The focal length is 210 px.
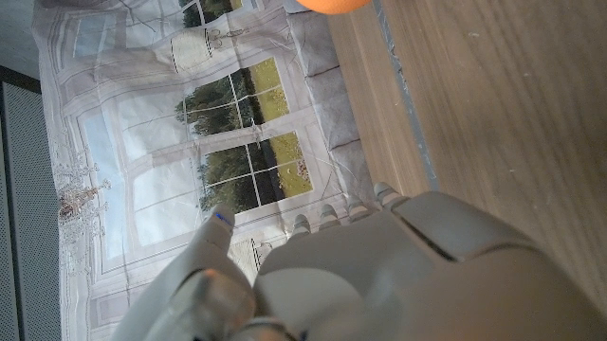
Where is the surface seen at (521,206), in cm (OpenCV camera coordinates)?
(13.9, 1.7, 13.2)

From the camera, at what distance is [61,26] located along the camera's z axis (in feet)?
2.10

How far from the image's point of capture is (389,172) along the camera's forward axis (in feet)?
1.17

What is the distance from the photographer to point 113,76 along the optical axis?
567mm

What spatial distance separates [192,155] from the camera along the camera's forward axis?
1.619 feet

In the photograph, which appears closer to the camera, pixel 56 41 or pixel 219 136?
pixel 219 136

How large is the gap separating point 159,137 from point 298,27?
43.8 cm

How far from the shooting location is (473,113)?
150 mm

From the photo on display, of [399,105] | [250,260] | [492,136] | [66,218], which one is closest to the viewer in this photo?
[492,136]

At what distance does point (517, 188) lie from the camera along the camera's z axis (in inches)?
5.18

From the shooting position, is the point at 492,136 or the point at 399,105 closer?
the point at 492,136

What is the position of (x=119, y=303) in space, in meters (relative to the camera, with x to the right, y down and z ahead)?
(-0.407, 0.266, 0.480)

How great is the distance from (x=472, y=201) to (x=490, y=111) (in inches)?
2.80

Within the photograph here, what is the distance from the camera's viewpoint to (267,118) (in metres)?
0.53

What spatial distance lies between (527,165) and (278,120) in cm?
46.6

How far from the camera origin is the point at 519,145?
0.406 ft

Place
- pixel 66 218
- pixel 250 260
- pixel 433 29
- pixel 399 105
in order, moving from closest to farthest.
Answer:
pixel 433 29 → pixel 399 105 → pixel 250 260 → pixel 66 218

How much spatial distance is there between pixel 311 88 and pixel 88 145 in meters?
0.60

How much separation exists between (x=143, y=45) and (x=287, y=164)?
1.795 feet

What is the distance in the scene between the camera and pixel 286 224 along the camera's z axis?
0.47 meters

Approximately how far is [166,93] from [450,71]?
619 mm

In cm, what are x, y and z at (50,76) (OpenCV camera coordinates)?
(-70.7, -26.2, 60.1)

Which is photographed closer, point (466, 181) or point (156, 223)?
point (466, 181)
